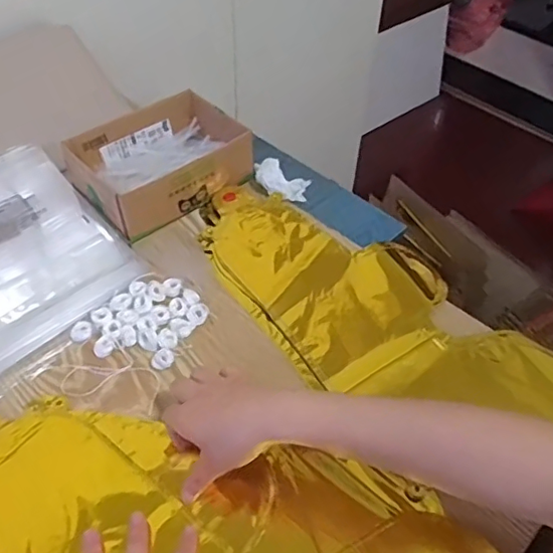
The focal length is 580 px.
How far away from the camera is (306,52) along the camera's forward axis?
1.574 meters

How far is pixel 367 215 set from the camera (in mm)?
728

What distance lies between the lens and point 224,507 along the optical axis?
46.3 cm

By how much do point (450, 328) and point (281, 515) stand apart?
0.833 ft

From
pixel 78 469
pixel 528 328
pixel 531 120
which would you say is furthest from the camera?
pixel 531 120

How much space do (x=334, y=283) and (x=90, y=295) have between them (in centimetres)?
25.1

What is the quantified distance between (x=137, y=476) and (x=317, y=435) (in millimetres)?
167

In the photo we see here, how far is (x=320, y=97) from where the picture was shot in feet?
5.414

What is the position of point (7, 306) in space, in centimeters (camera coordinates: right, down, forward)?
(-26.4, 2.9, 56.6)

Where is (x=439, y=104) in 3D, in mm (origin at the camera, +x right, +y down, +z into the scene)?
(708, -747, 2499)

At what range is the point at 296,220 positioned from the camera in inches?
26.20

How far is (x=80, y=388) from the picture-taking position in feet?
1.700

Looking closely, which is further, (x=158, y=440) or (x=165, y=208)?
(x=165, y=208)

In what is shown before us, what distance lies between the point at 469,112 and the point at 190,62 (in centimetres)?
178.3

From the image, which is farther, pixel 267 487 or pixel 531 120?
pixel 531 120

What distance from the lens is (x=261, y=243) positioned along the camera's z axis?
2.119 ft

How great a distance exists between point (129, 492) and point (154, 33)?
78.6 centimetres

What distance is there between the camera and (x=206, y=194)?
67.5 centimetres

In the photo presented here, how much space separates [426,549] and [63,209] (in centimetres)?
50.8

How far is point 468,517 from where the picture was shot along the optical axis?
455 mm

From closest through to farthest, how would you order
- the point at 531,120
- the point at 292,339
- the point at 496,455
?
1. the point at 496,455
2. the point at 292,339
3. the point at 531,120

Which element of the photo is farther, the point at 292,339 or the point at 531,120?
the point at 531,120

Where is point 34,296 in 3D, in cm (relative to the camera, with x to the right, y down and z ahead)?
(-24.2, 2.0, 57.7)
